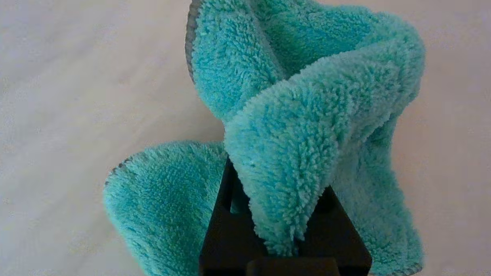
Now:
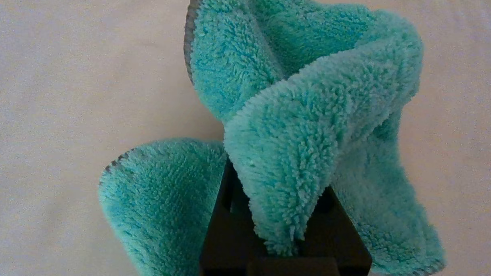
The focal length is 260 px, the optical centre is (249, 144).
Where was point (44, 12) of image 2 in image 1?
out of view
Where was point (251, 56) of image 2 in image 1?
moved
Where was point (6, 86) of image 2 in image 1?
out of view
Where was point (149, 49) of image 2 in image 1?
out of view
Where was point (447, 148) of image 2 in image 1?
out of view
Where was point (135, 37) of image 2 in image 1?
out of view
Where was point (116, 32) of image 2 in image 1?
out of view
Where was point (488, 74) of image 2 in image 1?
out of view
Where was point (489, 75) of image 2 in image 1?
out of view
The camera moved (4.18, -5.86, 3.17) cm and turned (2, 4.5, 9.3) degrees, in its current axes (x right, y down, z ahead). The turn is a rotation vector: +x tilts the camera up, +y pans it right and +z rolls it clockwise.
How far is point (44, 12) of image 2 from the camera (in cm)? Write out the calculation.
In image 1: out of view, so can't triangulate
Depth by eye ≈ 16.0 cm
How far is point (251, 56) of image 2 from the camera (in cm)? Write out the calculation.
In image 1: it moved, so can't triangulate
Depth by eye ≈ 9.7 cm
